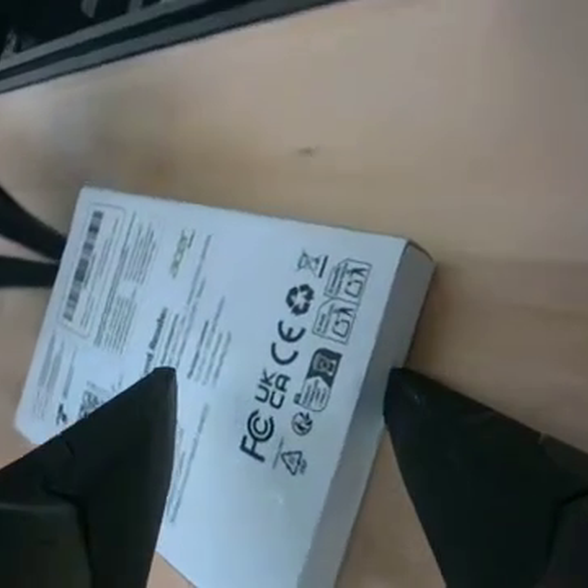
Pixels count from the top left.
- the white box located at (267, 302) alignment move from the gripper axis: left: 3 millimetres; up: 15 millimetres
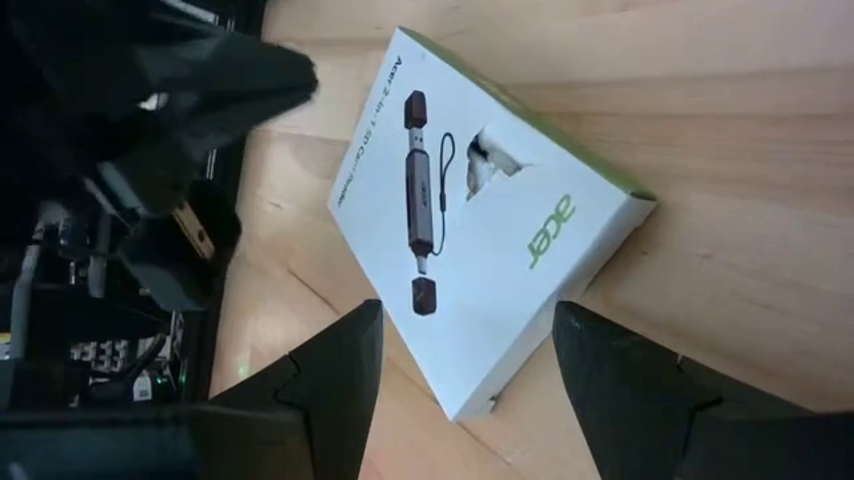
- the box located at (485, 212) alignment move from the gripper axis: right: 4 millimetres; up: 24 millimetres
